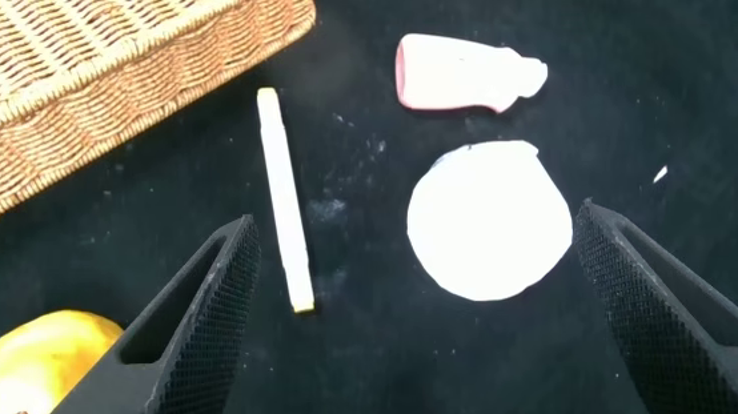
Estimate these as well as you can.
[INFO] closer to viewer the pink bottle vs the yellow fruit: the yellow fruit
[INFO] the pink bottle grip opening: 1.9 inches
[INFO] the pink bottle at (457, 73) / the yellow fruit at (31, 368) distance: 11.5 inches
